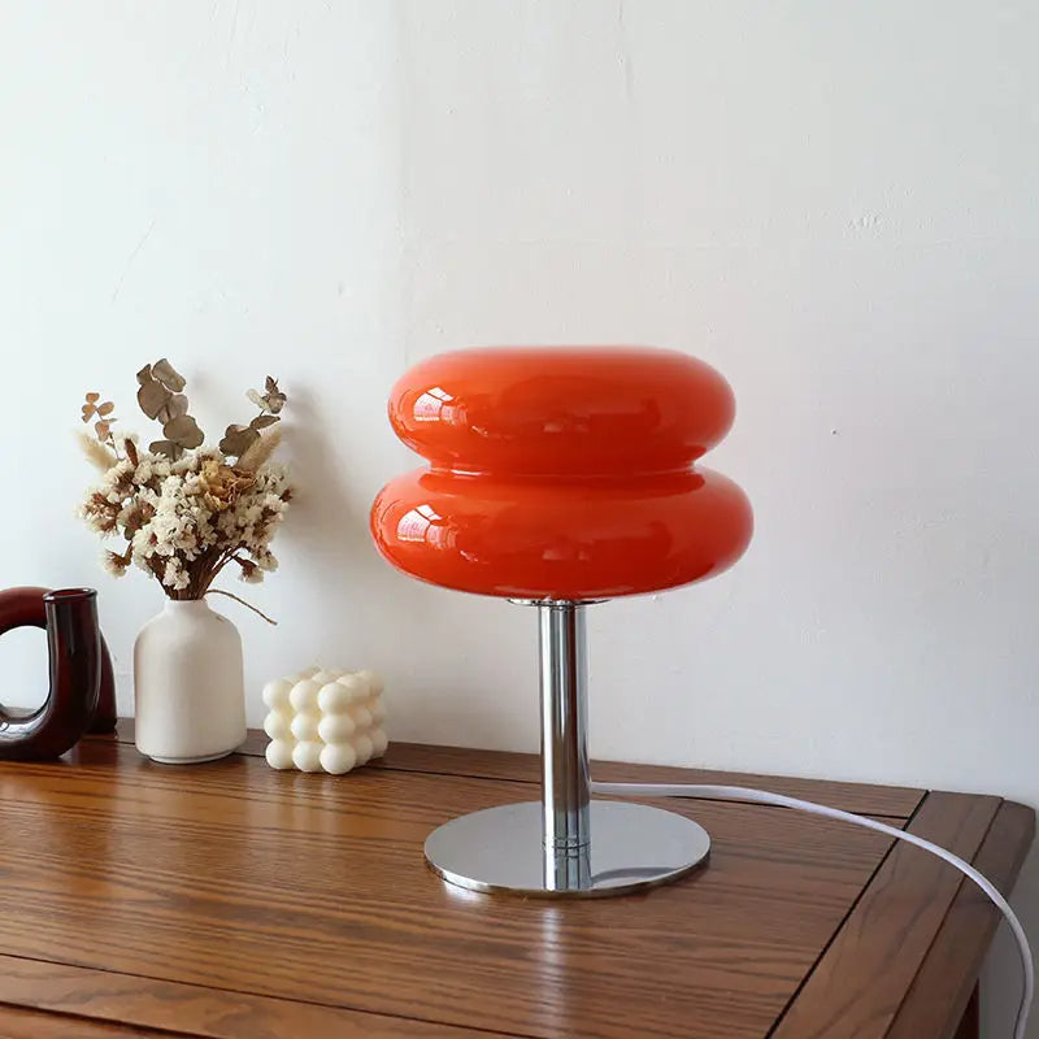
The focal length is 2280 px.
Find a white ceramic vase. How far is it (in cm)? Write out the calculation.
Location: (188, 685)
Edge pixels: (187, 764), (188, 599)
Span in pixels = √((188 − 187)² + (764 − 599)²) = 165 px
Actual span ≈ 11.6 cm
Distance from the camera = focal length × actual span ÷ span in pixels = 2280 × 11.6 ÷ 165 = 160.3 cm
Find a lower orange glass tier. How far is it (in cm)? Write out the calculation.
Location: (561, 531)
Edge pixels: (372, 531), (751, 531)
Span in pixels = 751 − 372 = 379 px
Actual span ≈ 21.8 cm
Distance from the camera = focal length × actual span ÷ span in pixels = 2280 × 21.8 ÷ 379 = 131.1 cm
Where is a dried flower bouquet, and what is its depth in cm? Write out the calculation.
Location: (186, 488)
Edge pixels: (98, 395), (264, 572)
Span in pixels = √((264 − 98)² + (572 − 395)²) = 243 px
Actual span ≈ 17.1 cm
Distance from the camera = focal length × actual span ÷ span in pixels = 2280 × 17.1 ÷ 243 = 160.4 cm
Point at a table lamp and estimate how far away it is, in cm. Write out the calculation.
Location: (559, 550)
Edge pixels: (559, 347), (566, 892)
Span in pixels = √((566 − 559)² + (892 − 347)²) = 545 px
Actual span ≈ 31.6 cm
Distance from the camera = focal length × actual span ÷ span in pixels = 2280 × 31.6 ÷ 545 = 132.2 cm
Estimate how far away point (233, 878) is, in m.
1.383
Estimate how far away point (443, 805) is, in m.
1.501
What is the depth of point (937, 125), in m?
1.455
